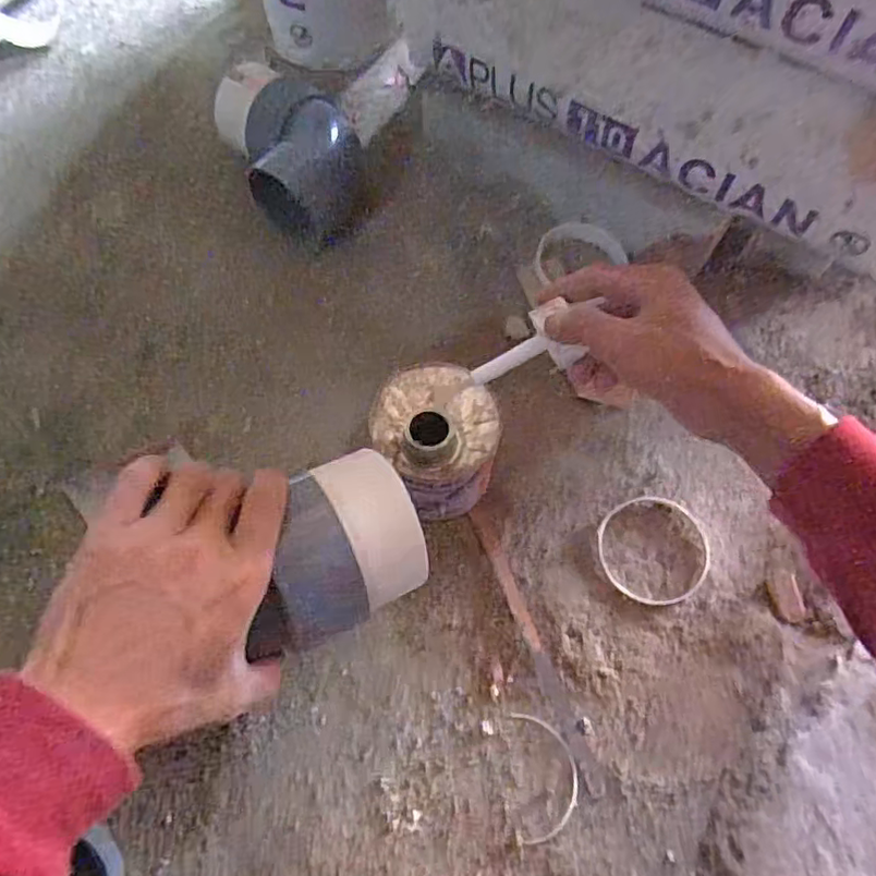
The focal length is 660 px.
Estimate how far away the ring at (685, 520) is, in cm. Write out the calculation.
Edge pixels: (596, 551), (710, 551)
Real span ~ 9.5 cm
Apparent span = 710 - 596 = 114 px
Distance from the camera = focal length * real span / apparent span = 660 * 9.5 / 114 = 55.0 cm
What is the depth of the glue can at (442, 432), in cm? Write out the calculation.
Edge pixels: (435, 363), (435, 520)
Real span ~ 12.7 cm
Apparent span = 520 - 363 = 157 px
Distance from the camera = focal length * real span / apparent span = 660 * 12.7 / 157 = 53.4 cm
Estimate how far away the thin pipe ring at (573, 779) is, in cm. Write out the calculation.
Edge pixels: (530, 714), (539, 845)
Real span ~ 9.5 cm
Apparent span = sqrt((539 - 530)**2 + (845 - 714)**2) = 131 px
Distance from the camera = focal length * real span / apparent span = 660 * 9.5 / 131 = 47.9 cm
